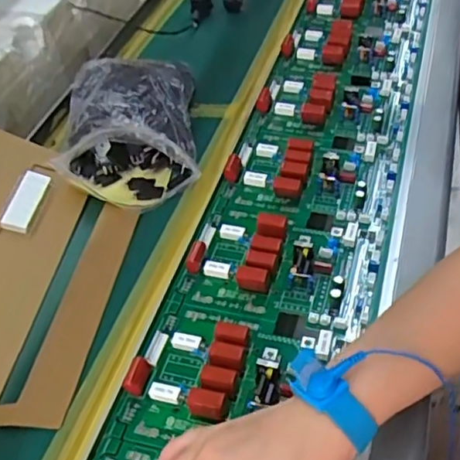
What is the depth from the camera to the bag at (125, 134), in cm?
58.4
